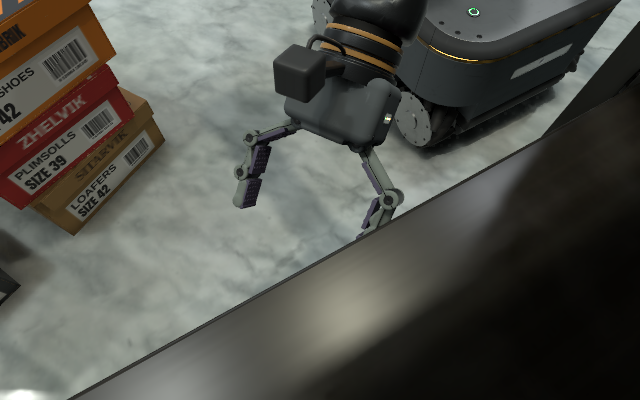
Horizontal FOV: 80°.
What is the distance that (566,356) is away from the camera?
4.92 inches

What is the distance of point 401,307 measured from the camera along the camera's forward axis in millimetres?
132

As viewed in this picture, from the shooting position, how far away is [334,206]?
27.64 inches

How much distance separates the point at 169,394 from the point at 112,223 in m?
0.649

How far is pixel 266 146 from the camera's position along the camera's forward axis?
13.44 inches

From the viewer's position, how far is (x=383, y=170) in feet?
0.970

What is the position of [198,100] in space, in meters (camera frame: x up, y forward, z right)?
(0.215, 0.820, -0.262)

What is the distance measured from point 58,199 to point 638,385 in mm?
703

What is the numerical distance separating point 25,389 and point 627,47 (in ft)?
2.534

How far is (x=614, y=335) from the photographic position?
0.128 meters

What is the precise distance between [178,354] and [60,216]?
62.5 centimetres

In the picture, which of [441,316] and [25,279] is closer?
[441,316]

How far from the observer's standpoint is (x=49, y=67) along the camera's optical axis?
48.9 centimetres

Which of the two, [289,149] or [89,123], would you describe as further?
[289,149]

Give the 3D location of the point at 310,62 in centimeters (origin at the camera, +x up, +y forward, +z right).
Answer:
(7.7, 21.2, -0.5)

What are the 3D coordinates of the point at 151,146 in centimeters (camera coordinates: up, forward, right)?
(10.4, 73.8, -32.7)

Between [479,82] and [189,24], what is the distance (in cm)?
70.9

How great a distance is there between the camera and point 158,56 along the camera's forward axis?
34.71 inches

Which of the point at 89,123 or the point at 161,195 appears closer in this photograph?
the point at 89,123

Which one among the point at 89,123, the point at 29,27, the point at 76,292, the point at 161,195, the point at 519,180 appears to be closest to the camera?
the point at 519,180

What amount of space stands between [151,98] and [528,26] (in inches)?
28.49

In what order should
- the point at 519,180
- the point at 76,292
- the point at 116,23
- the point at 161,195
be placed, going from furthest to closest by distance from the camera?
the point at 116,23
the point at 161,195
the point at 76,292
the point at 519,180

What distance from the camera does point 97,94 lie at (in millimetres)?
563
